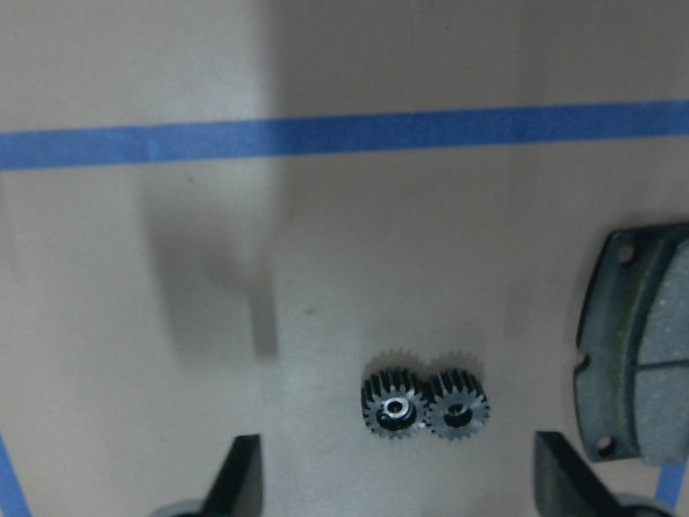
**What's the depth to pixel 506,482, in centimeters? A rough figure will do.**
20 centimeters from the camera.

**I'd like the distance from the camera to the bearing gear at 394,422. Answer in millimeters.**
Around 178 millimeters.

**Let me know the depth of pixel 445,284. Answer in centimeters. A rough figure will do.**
That's 17 centimeters.

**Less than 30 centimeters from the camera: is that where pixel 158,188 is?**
yes

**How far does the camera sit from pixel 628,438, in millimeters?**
Pixel 628,438 sits about 187 millimeters away.

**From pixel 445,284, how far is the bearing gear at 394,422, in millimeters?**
Approximately 50 millimeters.

